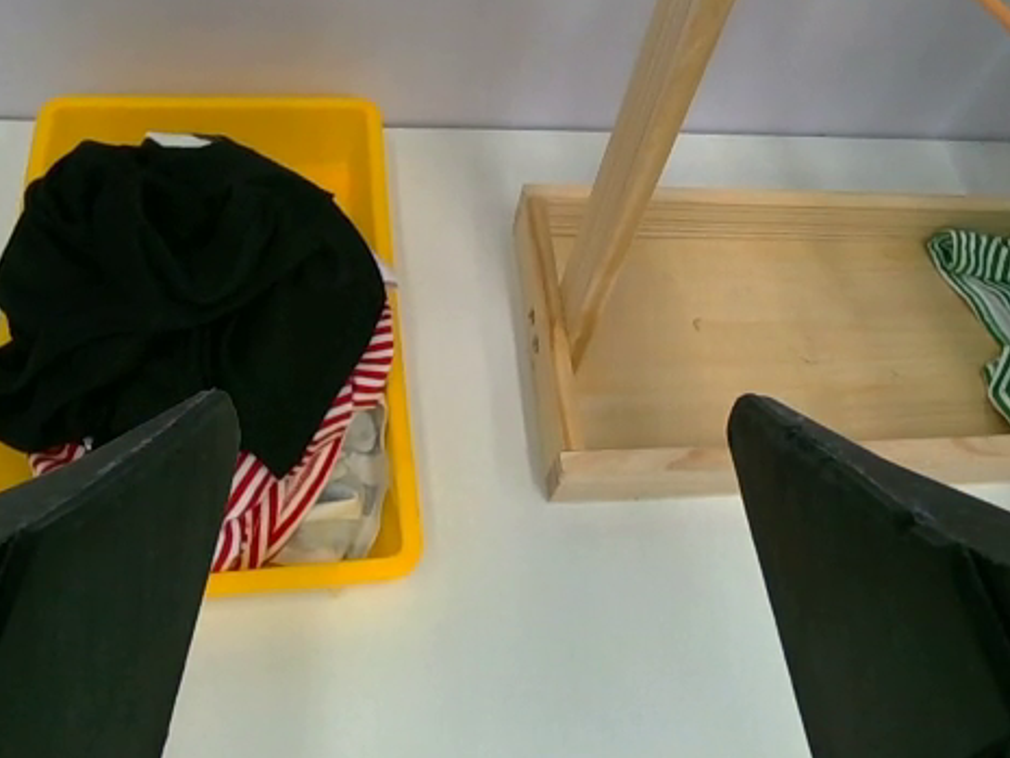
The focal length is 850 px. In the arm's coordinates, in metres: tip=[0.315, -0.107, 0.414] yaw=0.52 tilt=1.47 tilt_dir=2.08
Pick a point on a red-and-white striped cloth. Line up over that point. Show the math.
Red-and-white striped cloth: at (268, 504)
Going straight down, the gripper lands at: (384, 730)
Offset right in the picture ≈ -0.079 m
Offset up in the picture ≈ 0.107 m
Picture right, in the arm's axes = (cos(yaw), sin(yaw)) = (cos(0.52), sin(0.52)) = (0.868, 0.497)
Picture up, in the arm's axes = (-sin(yaw), cos(yaw)) = (-0.497, 0.868)
Move = offset right × picture right + offset up × picture up = -0.079 × (0.868, 0.497) + 0.107 × (-0.497, 0.868) = (-0.122, 0.054) m
Goal = tip + move = (0.315, -0.107) + (-0.122, 0.054) = (0.193, -0.053) m
Length of the move = √((-0.122)² + 0.054²) = 0.133 m
Lined up to begin with (within 0.02 m)? 0.133 ≥ 0.02, so no
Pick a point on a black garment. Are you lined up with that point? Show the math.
Black garment: at (166, 272)
Going straight down, the gripper lands at: (384, 730)
Offset right in the picture ≈ -0.129 m
Offset up in the picture ≈ 0.171 m
Picture right, in the arm's axes = (cos(yaw), sin(yaw)) = (cos(0.52), sin(0.52)) = (0.868, 0.497)
Picture up, in the arm's axes = (-sin(yaw), cos(yaw)) = (-0.497, 0.868)
Move = offset right × picture right + offset up × picture up = -0.129 × (0.868, 0.497) + 0.171 × (-0.497, 0.868) = (-0.197, 0.084) m
Goal = tip + move = (0.315, -0.107) + (-0.197, 0.084) = (0.118, -0.023) m
Length of the move = √((-0.197)² + 0.084²) = 0.214 m
Lined up (within 0.02 m)? 0.214 ≥ 0.02, so no
